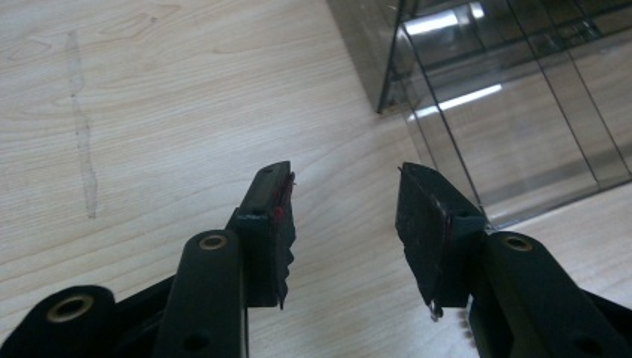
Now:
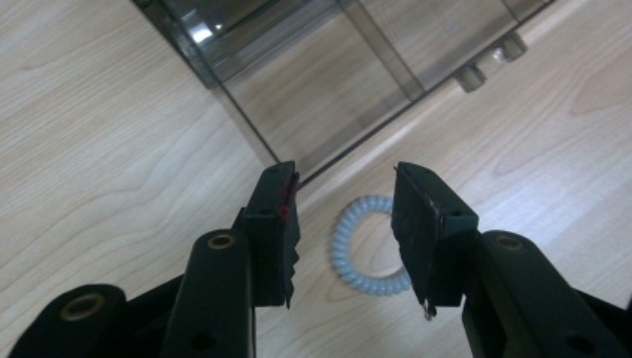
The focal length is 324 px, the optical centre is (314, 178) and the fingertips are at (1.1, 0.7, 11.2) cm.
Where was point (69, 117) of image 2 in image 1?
[239, 101]
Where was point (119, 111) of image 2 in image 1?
[286, 108]
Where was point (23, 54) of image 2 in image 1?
[216, 40]
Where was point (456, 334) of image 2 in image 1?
out of view
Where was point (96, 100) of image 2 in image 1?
[267, 94]
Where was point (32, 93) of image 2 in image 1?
[213, 73]
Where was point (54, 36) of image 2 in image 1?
[247, 32]
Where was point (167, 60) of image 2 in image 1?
[342, 76]
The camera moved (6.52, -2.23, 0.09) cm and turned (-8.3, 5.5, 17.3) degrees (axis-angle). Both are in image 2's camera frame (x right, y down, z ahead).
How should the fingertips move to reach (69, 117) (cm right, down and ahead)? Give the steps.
Match in image 1: (239, 101)
Lens distortion: small
Without the rotation = (239, 101) rotated by (8.3, -5.5, -17.3) degrees = (173, 80)
Shift in x = 173 - 69 = 104 px
Pixels from centre = 173 - 314 = -141 px
Depth = (focal length * move right - pixels from centre * move ahead) / shift = (324 * 6.52 - (-141) * 0.09) / 104 = (2112.48 - (-12.69)) / 104 = 2125.17 / 104 = 20.4 cm
Right of the camera: about -15.6 cm
Down from the camera: about -3.9 cm
Offset = (right, down, depth) - fingertips = (-15.6, -3.9, 20.4) - (1.1, 0.7, 11.2) = (-16.7, -4.6, 9.2) cm
Between the fingers? no
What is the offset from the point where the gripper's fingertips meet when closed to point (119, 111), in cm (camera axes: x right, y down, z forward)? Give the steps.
Match in image 1: (286, 108)
Lens distortion: small
Without the rotation = (286, 108) rotated by (8.3, -5.5, -17.3) degrees = (225, 73)
Shift in x = 225 - 119 = 106 px
Pixels from centre = 225 - 314 = -89 px
Depth = (focal length * move right - pixels from centre * move ahead) / shift = (324 * 6.52 - (-89) * 0.09) / 106 = (2112.48 - (-8.01)) / 106 = 2120.49 / 106 = 20.0 cm
Right of the camera = (x - centre x) * depth / focal length = (119 - 314) * 20.0 / 324 = -12.0 cm
Down from the camera = (y - centre y) * depth / focal length = (111 - 178) * 20.0 / 324 = -4.1 cm
Offset = (right, down, depth) - fingertips = (-12.0, -4.1, 20.0) - (1.1, 0.7, 11.2) = (-13.1, -4.8, 8.8) cm
Between the fingers? no
